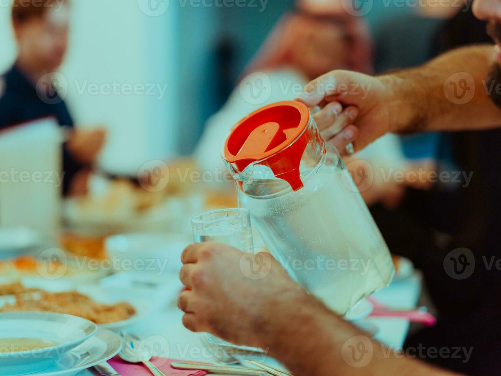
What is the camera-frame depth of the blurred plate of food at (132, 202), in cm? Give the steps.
Edge pixels: (63, 203), (203, 199)
Real size across the view ≈ 25.5 cm
Apparent size = sqrt((203 - 63)^2 + (203 - 199)^2) = 140 px
Focal length ≈ 1380 px
Distance from the camera = focal length * real size / apparent size = 1380 * 25.5 / 140 = 251.4 cm
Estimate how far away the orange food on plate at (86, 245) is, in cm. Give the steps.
Edge pixels: (60, 244), (104, 248)
Real size across the view ≈ 7.0 cm
Apparent size = sqrt((104 - 60)^2 + (248 - 244)^2) = 44 px
Distance from the camera = focal length * real size / apparent size = 1380 * 7.0 / 44 = 219.5 cm
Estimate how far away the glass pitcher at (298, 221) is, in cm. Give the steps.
Edge pixels: (250, 114), (363, 300)
Real size across the view ≈ 24.2 cm
Apparent size = sqrt((363 - 250)^2 + (300 - 114)^2) = 218 px
Distance from the camera = focal length * real size / apparent size = 1380 * 24.2 / 218 = 153.2 cm
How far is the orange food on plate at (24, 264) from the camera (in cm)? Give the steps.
Edge pixels: (13, 263), (36, 263)
Real size across the view ≈ 3.2 cm
Apparent size = 36 - 13 = 23 px
Distance from the camera = focal length * real size / apparent size = 1380 * 3.2 / 23 = 192.0 cm
